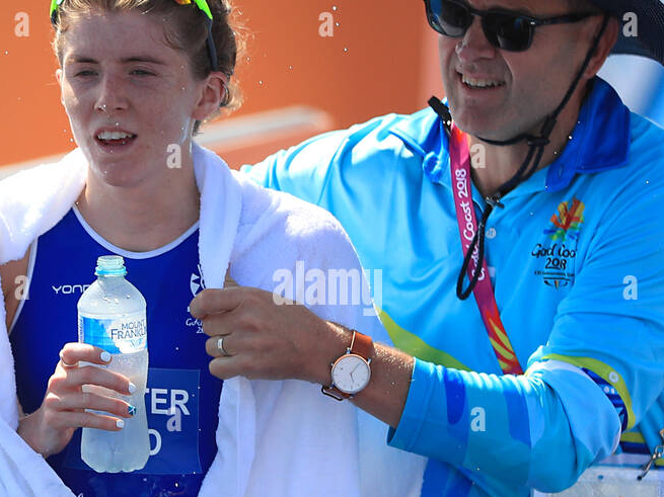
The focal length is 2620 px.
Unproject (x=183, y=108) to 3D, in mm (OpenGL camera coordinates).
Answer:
(-246, 232, -4358)

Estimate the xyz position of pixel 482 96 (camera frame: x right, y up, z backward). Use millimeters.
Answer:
(281, 284, -4911)

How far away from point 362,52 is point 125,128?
9.10 feet

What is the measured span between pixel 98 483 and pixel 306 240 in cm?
56

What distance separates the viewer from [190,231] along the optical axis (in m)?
4.40

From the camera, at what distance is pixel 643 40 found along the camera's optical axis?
5.30 metres

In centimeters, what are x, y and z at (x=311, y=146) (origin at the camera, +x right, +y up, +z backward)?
(-4, 22, -562)

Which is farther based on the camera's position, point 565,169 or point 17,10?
point 17,10

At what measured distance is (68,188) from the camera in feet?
14.4

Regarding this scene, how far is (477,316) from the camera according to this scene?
503 cm

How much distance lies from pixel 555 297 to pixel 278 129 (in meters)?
2.24

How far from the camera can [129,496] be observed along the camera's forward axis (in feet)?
14.4

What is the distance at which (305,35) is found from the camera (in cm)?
689

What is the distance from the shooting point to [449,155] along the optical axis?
207 inches

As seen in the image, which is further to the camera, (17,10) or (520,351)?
(17,10)

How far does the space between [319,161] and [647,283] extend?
938mm

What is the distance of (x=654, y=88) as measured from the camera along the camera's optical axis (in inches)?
413

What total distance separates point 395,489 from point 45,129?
234 cm

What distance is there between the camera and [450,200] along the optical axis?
17.1ft

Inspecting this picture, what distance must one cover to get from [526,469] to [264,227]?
0.62 metres
